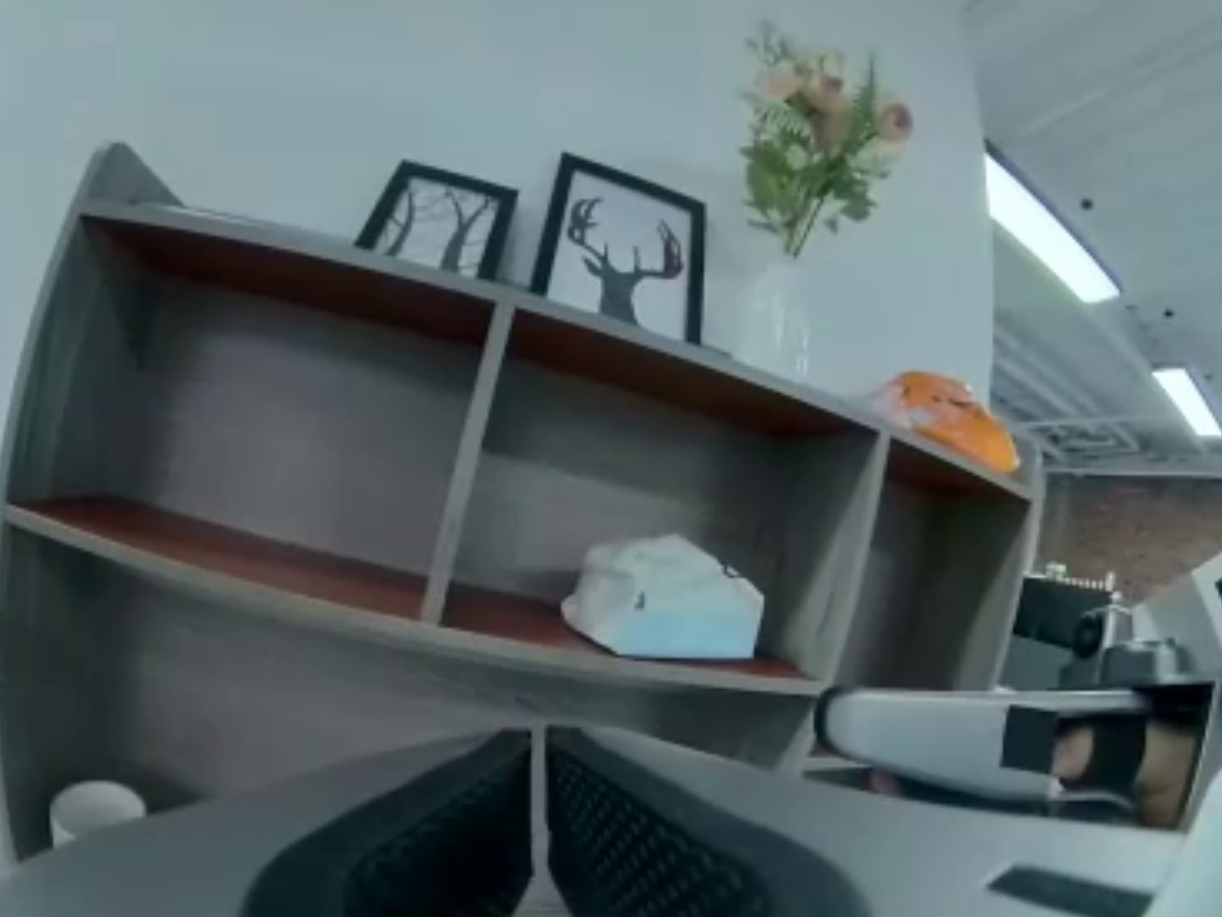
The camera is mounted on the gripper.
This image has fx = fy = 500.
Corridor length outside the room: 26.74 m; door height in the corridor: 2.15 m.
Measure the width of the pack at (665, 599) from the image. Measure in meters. Probably around 0.089 meters.
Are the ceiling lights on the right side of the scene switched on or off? Switched on
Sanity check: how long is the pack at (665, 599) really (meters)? Probably 0.152 meters.
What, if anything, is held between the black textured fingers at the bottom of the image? Nothing visible
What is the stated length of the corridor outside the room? The corridor outside the room is stated to be 26.74 m long.
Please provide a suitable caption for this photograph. A gripper faces a grey shelving unit decorated with framed pictures and a floral arrangement.
